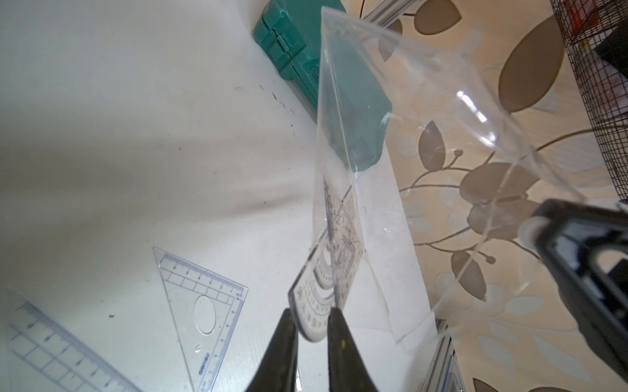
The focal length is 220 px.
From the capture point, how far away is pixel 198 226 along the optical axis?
18.2 cm

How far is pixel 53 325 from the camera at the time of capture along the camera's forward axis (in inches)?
4.67

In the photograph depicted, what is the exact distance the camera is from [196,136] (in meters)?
0.197

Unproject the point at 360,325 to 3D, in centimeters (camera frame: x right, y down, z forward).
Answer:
(6.6, 17.1, 30.7)

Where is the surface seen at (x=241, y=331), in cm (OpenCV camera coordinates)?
(-6.1, 11.0, 18.9)

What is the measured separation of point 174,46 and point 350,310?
0.344m

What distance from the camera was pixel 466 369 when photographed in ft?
1.768

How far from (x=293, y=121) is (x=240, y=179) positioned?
0.119 metres

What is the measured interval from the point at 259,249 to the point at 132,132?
0.137 meters

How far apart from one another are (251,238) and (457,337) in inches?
23.99

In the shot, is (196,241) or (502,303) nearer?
(196,241)

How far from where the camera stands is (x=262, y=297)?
209 mm

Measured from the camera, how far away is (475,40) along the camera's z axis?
448 mm

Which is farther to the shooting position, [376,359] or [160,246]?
[376,359]

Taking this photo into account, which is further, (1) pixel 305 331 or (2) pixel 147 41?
(2) pixel 147 41

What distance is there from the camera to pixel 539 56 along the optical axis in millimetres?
392

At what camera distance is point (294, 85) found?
0.314 m
